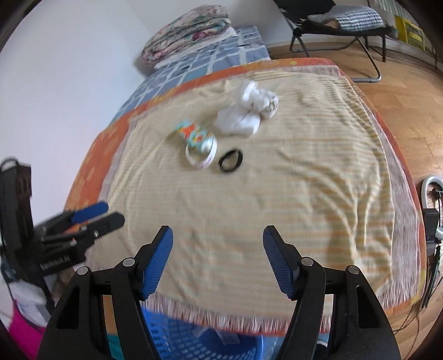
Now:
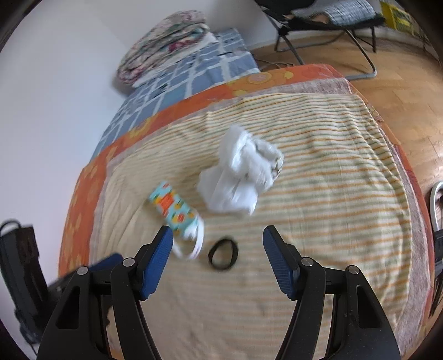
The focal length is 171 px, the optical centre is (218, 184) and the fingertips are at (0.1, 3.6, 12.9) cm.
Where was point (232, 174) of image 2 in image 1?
[242, 104]
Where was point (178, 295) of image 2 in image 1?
[186, 195]
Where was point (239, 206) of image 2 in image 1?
[246, 126]
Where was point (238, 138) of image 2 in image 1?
[248, 85]
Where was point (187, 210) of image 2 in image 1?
[205, 133]
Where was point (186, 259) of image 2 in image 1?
[200, 165]
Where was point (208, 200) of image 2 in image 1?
[222, 126]
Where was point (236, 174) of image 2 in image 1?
[245, 104]
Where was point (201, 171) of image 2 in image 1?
[218, 111]
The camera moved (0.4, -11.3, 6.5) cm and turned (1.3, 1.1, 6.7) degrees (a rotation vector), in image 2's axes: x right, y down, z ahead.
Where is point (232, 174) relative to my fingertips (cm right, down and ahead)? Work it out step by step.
Same point in image 1: (242, 104)
Lens distortion: too large to triangulate
Depth ≈ 18.7 cm
Right of the camera = (x − centre x) × depth / focal length = (232 − 218) × 18.7 / 171 = 1.5 cm
Down from the camera = (y − centre y) × depth / focal length = (174 − 184) × 18.7 / 171 = -1.1 cm
Offset = (right, down, depth) − fingertips = (1.5, -1.1, 18.7) − (0.1, 3.6, 12.9) = (1.4, -4.7, 5.8) cm
Between the fingers? no
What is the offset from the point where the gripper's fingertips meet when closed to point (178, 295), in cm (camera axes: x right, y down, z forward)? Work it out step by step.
Same point in image 1: (186, 195)
Lens distortion: too large to triangulate
Depth ≈ 18.5 cm
Right of the camera ≈ -5.1 cm
Down from the camera ≈ 14.5 cm
Offset = (right, down, depth) − fingertips = (-5.1, 14.5, 18.5) − (0.1, 3.6, 12.9) = (-5.2, 10.9, 5.6) cm
Between the fingers? no
